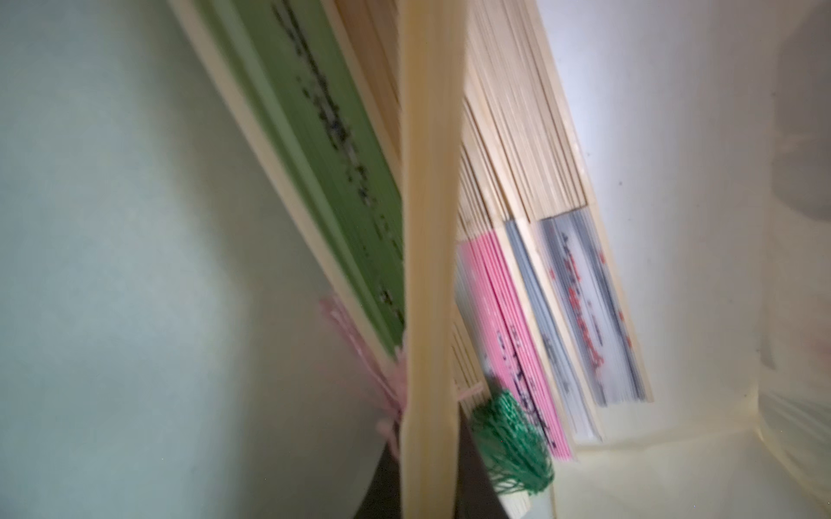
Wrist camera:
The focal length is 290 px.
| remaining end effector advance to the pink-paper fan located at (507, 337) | 4 centimeters. |
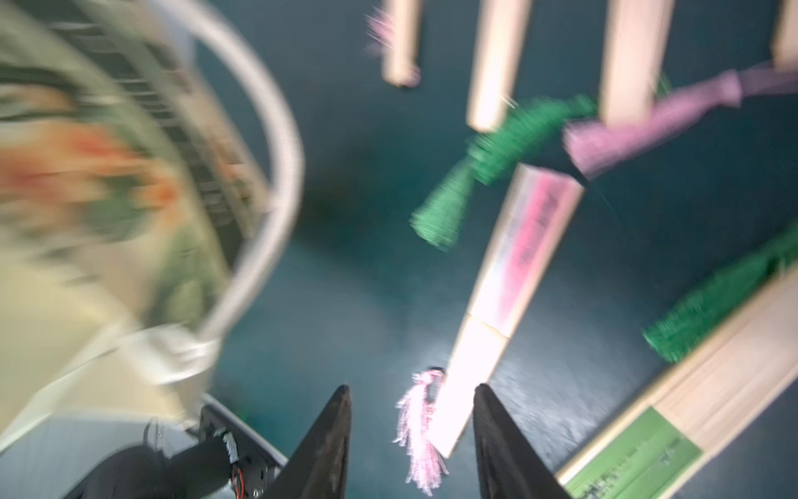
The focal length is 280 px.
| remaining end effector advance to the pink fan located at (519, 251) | 12 centimeters. |
